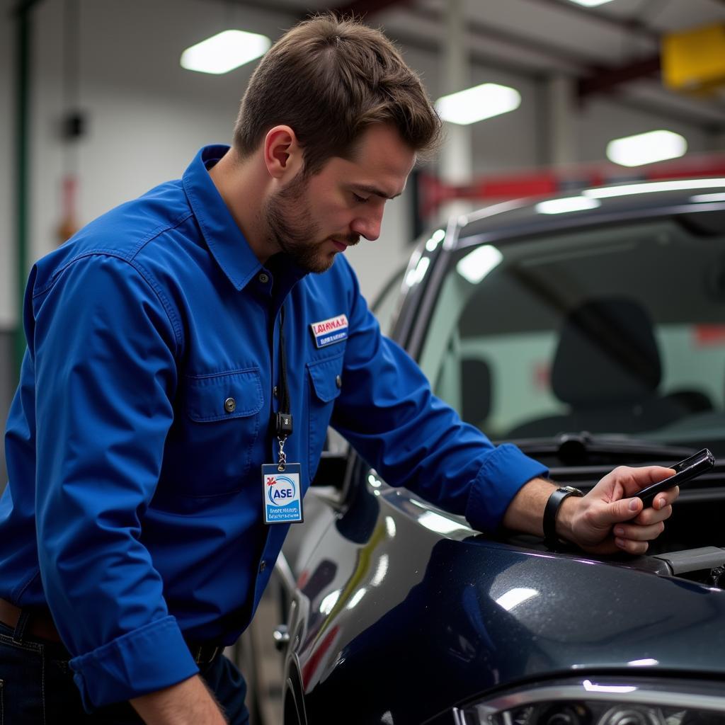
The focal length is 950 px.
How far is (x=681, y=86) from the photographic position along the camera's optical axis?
9.57 metres

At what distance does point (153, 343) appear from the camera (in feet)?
3.69

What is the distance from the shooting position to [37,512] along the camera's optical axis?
1.09 meters

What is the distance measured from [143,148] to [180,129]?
1.55 ft

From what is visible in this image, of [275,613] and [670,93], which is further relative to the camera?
[670,93]

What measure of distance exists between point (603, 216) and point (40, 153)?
7.03 meters

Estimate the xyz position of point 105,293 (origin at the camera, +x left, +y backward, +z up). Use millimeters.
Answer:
(300, -1106, 80)

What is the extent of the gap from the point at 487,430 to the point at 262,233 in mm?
1282

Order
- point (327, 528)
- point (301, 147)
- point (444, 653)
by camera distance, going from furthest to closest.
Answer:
1. point (327, 528)
2. point (301, 147)
3. point (444, 653)

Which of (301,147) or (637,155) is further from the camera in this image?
(637,155)

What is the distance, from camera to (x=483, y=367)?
271cm

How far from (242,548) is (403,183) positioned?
56cm

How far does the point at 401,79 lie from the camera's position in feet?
4.32

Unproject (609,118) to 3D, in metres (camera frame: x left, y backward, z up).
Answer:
(-3.52, -13.52, 3.47)

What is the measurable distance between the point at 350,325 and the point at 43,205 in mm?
7104

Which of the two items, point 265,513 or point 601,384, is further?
point 601,384

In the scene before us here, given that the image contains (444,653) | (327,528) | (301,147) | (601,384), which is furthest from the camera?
(601,384)

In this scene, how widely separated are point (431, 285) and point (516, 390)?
1058 centimetres

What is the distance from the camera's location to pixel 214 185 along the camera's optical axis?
1341 millimetres

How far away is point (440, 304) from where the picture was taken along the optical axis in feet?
6.22

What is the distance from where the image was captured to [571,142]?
1270 cm

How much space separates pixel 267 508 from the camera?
50.5 inches

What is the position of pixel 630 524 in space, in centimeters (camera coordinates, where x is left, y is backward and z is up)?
(-35, -125, -21)
